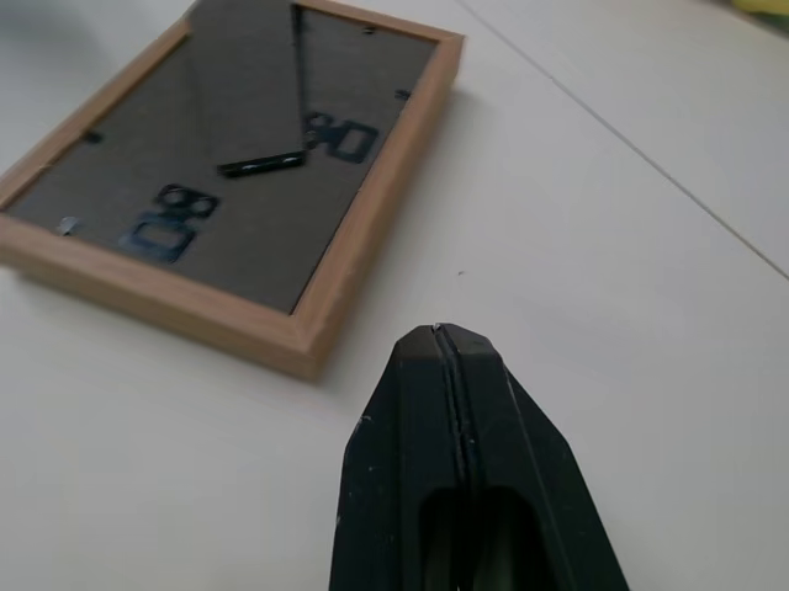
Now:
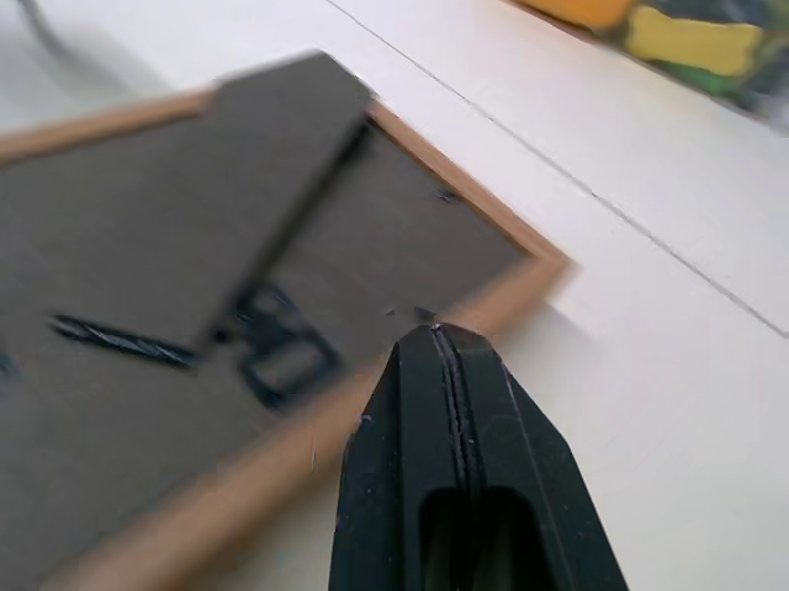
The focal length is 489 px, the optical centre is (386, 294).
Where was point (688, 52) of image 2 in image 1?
out of view
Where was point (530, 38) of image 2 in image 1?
out of view
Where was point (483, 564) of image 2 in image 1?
on the gripper
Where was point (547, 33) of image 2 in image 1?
out of view
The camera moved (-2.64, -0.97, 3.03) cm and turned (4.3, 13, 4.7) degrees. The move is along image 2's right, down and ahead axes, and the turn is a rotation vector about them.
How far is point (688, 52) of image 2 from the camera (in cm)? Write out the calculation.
Same point in image 1: out of view, so can't triangulate
Depth by eye ≈ 37.4 cm
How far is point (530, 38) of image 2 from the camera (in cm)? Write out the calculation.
Same point in image 1: out of view, so can't triangulate
Depth by eye ≈ 40.4 cm
